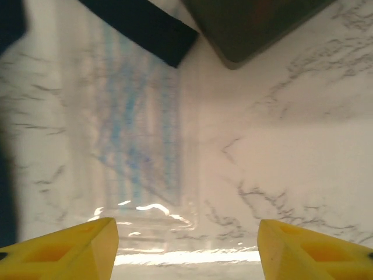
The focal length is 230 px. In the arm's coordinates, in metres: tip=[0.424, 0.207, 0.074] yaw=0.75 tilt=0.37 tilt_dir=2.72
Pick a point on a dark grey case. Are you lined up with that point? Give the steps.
Dark grey case: at (256, 24)
Going straight down, the gripper lands at: (202, 184)
Offset right in the picture ≈ 0.028 m
Offset up in the picture ≈ 0.089 m
Picture right, in the arm's axes = (cos(yaw), sin(yaw)) = (cos(0.75), sin(0.75)) = (0.732, 0.682)
Picture up, in the arm's axes = (-sin(yaw), cos(yaw)) = (-0.682, 0.732)
Move = offset right × picture right + offset up × picture up = 0.028 × (0.732, 0.682) + 0.089 × (-0.682, 0.732) = (-0.040, 0.084) m
Goal = tip + move = (0.424, 0.207) + (-0.040, 0.084) = (0.384, 0.291) m
Length of the move = √((-0.040)² + 0.084²) = 0.093 m
Lined up (within 0.02 m)? 0.093 ≥ 0.02, so no
